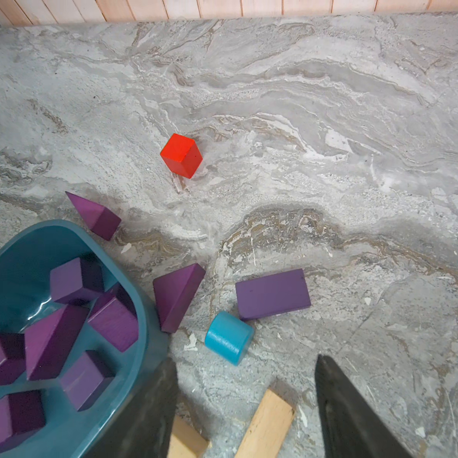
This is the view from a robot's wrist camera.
**Determine the physical width of the blue cylinder. Report lengths in centimetres. Reply in plain English.**
To grasp the blue cylinder, the gripper must open about 3.3 cm.

**From this vantage point, how far off is the blue cylinder? Report lengths in centimetres. Reply in plain English.**
The camera sees the blue cylinder at a depth of 19.6 cm.

**The table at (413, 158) vs the purple wedge, which is nearer the lens? Reply in plain English.**
In this photo, of the table and the purple wedge, the one closer to the camera is the purple wedge.

